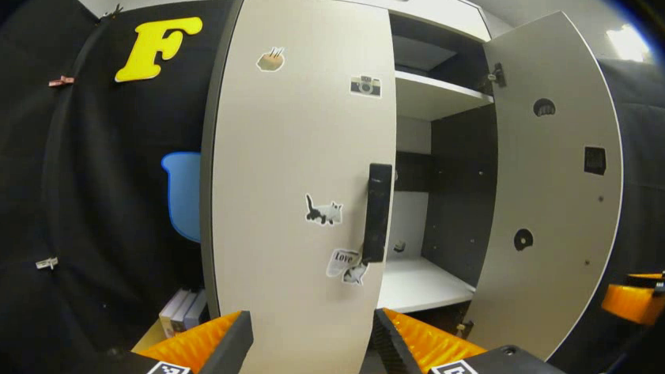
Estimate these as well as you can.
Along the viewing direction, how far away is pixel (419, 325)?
11.4 centimeters.
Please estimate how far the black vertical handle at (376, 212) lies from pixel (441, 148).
41.3 centimeters.
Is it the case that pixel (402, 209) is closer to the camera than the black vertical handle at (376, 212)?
Nope.
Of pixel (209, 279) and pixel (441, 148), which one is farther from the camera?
Pixel (441, 148).
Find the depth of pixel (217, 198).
30.9 centimeters.
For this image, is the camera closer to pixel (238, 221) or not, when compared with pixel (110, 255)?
Yep.
